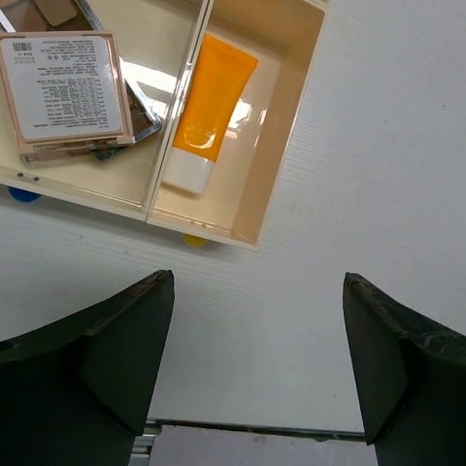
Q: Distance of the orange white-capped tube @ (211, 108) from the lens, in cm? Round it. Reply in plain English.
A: Measured from the camera, the orange white-capped tube @ (211, 108) is 29 cm away.
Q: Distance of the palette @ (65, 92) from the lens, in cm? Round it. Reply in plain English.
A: Measured from the camera, the palette @ (65, 92) is 23 cm away.
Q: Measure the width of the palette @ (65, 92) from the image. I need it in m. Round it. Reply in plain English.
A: A gripper closing on the palette @ (65, 92) needs an opening of about 0.07 m.
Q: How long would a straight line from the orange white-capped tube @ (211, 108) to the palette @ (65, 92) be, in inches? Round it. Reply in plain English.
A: In the real scene, the orange white-capped tube @ (211, 108) and the palette @ (65, 92) are separated by 4 in, point to point.
